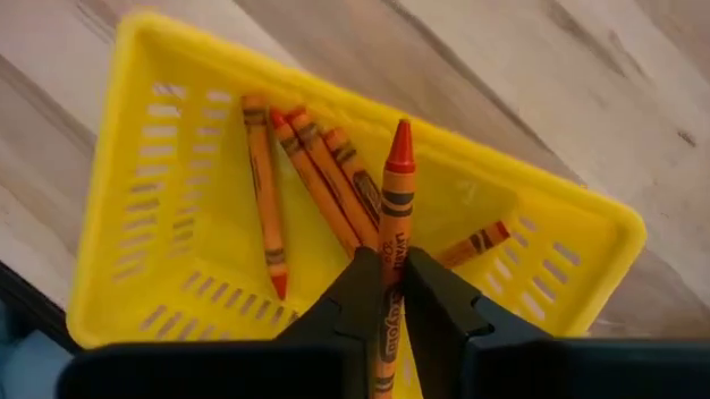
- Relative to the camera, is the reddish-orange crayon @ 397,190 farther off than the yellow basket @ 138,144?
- No.
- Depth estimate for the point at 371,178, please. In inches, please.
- Approx. 6.0in.
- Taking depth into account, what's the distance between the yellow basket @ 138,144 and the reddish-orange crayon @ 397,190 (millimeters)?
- Approx. 85mm.
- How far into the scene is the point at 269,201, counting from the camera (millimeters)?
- Approx. 159mm.
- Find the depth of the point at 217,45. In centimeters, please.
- Approx. 9.8cm.
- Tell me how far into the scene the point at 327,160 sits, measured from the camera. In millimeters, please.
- Approx. 149mm.
